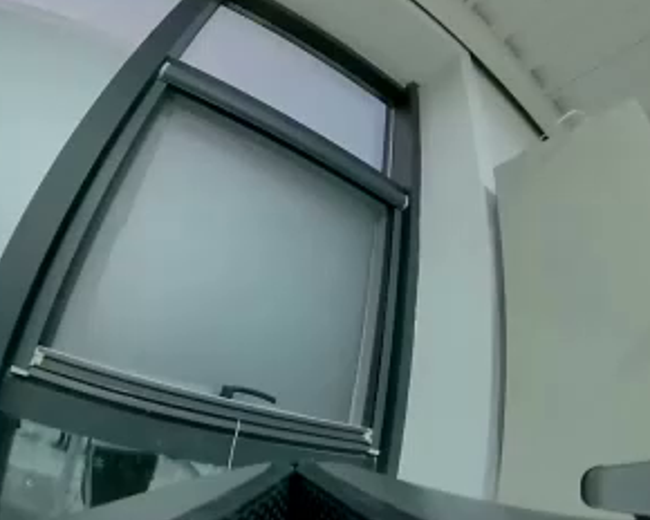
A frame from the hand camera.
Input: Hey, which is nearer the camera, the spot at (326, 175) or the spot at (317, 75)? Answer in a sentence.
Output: That would be the spot at (326, 175).
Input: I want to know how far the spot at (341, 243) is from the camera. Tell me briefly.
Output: Maybe 1076 millimeters.
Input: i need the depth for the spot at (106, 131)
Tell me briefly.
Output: 634 millimeters from the camera.
